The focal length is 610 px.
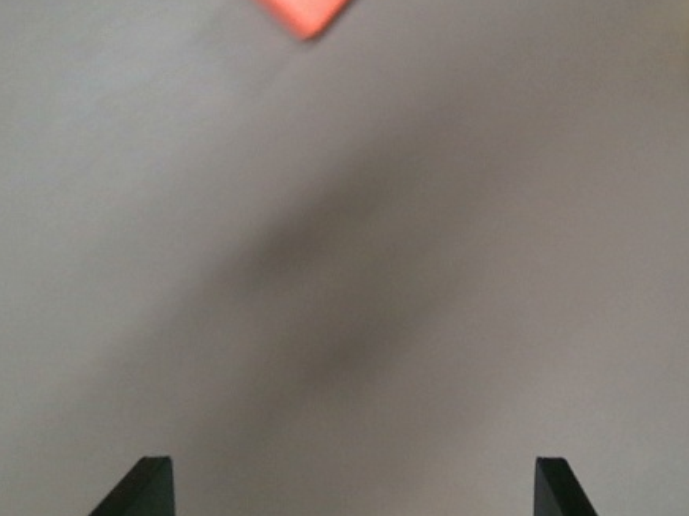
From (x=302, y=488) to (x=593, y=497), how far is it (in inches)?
9.96

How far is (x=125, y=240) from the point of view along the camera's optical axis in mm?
392

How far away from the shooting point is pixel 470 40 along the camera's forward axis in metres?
0.399

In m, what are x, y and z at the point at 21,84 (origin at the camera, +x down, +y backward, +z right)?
(-0.099, -0.360, -0.183)

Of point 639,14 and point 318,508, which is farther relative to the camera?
point 318,508

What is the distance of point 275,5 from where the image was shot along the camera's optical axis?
0.345 meters

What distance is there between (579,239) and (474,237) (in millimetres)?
86

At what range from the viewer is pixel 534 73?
413 mm

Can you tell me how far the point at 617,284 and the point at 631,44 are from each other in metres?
0.182

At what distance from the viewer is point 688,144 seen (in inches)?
17.68

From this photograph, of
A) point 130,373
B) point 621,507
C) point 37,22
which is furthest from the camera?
point 621,507

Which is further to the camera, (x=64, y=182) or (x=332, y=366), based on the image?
(x=332, y=366)

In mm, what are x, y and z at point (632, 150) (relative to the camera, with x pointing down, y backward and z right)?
(-81, -441, 217)

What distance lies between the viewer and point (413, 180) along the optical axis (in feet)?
1.365

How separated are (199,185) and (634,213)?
0.321 m

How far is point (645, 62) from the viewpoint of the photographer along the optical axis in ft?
1.397

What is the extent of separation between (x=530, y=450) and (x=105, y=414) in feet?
1.049

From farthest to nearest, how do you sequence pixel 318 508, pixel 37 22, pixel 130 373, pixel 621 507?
pixel 621 507, pixel 318 508, pixel 130 373, pixel 37 22

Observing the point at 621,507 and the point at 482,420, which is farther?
the point at 621,507

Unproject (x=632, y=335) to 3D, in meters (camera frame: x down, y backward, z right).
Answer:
(0.063, -0.482, 0.235)

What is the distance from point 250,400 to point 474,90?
263 millimetres

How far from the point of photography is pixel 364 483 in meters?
0.468

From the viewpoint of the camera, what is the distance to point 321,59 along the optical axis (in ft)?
1.264
